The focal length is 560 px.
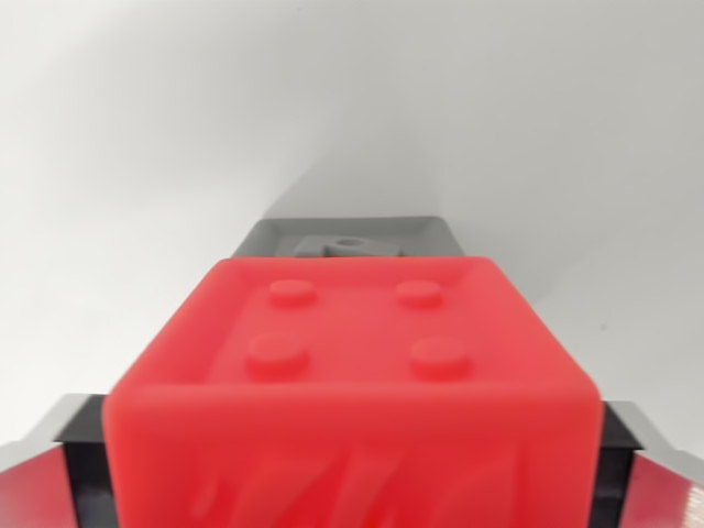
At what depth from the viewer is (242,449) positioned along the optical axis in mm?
65

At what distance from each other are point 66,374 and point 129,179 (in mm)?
68

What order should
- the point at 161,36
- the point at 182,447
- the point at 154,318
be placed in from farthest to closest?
the point at 154,318 → the point at 161,36 → the point at 182,447

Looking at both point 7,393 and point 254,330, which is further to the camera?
point 7,393

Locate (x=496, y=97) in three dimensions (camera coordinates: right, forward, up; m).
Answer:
(0.037, 0.152, 0.046)

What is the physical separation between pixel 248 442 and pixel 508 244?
11.8 cm

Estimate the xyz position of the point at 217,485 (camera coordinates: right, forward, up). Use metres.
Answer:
(-0.017, 0.067, -0.026)

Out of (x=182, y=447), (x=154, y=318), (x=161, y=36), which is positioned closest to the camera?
(x=182, y=447)

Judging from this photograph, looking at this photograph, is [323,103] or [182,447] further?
[323,103]

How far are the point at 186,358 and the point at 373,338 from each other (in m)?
0.025

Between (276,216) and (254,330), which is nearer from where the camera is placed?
(254,330)

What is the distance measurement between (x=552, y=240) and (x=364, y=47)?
3.01 inches

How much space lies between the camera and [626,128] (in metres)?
0.155

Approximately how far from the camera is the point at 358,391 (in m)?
0.066

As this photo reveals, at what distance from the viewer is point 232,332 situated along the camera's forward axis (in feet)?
0.267

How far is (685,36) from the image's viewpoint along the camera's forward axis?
5.81 inches

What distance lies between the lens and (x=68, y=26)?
14.8 centimetres

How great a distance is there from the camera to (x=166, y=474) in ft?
0.216

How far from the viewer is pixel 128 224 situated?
16.4cm

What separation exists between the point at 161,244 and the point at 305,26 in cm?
7.4

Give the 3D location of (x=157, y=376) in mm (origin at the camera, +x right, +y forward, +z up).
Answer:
(-25, 68, -14)

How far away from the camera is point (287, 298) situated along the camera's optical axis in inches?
3.53
